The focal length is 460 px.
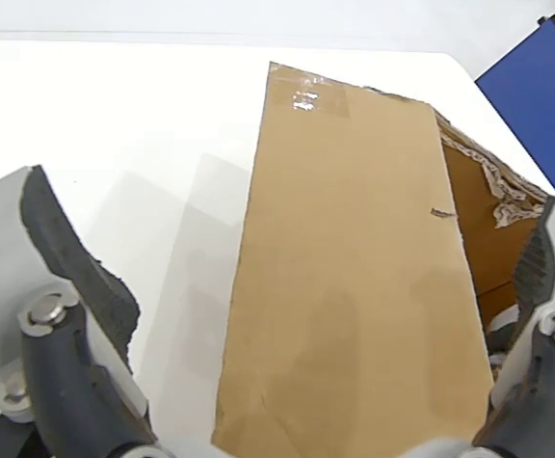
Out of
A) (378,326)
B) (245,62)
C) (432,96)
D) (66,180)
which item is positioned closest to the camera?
(378,326)

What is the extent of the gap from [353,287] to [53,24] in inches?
51.48

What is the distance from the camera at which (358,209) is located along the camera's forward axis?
0.248m

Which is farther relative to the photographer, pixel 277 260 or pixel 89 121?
pixel 89 121

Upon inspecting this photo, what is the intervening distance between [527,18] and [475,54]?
2.030 meters

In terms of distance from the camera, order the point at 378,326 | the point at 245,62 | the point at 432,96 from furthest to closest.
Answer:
the point at 432,96
the point at 245,62
the point at 378,326

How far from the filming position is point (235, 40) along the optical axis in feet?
5.325

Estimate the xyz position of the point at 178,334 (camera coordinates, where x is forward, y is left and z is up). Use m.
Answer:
(0.310, 0.063, -0.067)

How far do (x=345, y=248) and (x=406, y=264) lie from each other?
33 millimetres

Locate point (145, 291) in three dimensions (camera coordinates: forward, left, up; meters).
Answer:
(0.311, 0.086, -0.040)

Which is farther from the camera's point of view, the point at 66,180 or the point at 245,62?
the point at 245,62

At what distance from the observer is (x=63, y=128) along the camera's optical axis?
330mm

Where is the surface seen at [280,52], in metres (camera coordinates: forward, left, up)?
(0.533, -0.003, 0.209)

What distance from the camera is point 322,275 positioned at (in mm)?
217

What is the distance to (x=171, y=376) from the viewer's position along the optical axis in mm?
295

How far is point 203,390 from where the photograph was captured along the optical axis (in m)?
0.302

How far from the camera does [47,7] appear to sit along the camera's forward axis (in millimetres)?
1219

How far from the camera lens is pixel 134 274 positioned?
31.1 cm

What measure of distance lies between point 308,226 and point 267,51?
1.156 ft

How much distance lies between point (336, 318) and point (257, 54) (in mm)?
381

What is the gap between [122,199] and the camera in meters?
0.332

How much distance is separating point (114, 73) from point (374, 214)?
0.849ft

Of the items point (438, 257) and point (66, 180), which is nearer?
point (438, 257)
